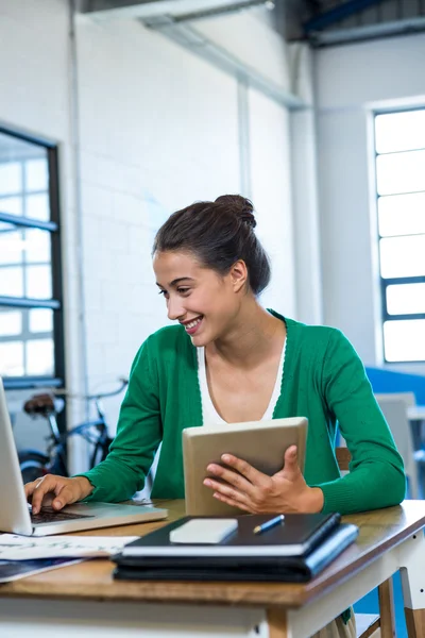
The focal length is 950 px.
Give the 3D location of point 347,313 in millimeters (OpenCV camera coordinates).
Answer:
(1233, -53, 8672)

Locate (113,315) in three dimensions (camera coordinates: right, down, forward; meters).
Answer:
(-0.59, -0.02, 5.64)

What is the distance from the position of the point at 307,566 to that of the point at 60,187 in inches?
177

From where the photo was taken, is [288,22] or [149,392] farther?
[288,22]

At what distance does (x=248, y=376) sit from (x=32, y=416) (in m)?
2.89

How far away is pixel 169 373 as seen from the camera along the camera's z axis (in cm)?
200

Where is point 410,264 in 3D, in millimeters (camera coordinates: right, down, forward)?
(1787, -493, 8594)

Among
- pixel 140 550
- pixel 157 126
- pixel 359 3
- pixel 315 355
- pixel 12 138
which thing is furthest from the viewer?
pixel 359 3

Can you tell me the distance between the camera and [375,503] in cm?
162

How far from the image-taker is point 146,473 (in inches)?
77.6

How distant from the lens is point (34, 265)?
5129mm

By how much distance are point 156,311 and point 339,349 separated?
4.33 metres

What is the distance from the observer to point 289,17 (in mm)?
8781

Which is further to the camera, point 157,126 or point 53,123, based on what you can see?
point 157,126

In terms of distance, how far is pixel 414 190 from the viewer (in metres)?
8.63

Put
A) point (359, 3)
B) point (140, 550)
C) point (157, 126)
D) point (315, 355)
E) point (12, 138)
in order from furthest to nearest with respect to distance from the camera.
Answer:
1. point (359, 3)
2. point (157, 126)
3. point (12, 138)
4. point (315, 355)
5. point (140, 550)

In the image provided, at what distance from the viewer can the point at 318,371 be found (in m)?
1.89

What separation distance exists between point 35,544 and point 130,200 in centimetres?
469

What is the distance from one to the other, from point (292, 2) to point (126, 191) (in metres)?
3.82

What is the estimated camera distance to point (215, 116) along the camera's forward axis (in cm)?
720

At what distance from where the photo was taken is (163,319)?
629cm

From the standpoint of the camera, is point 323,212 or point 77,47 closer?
point 77,47

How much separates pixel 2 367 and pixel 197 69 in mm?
3113
